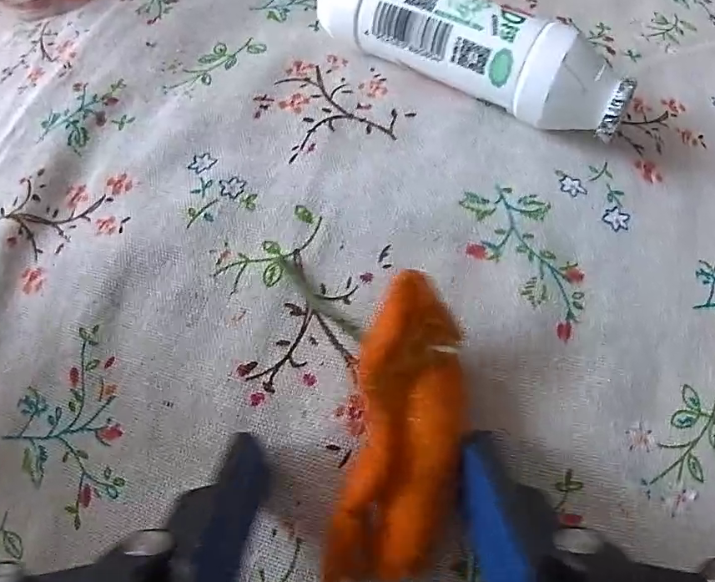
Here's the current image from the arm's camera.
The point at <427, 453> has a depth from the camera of 10.6 cm.
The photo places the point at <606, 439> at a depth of 11.9 cm.
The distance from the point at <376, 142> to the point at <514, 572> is 13.5 cm.
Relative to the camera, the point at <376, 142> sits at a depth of 16.6 cm.
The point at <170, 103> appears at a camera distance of 18.0 cm.
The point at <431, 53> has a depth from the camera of 15.8 cm.
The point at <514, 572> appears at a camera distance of 7.3 cm.
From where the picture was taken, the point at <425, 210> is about 15.3 cm away.
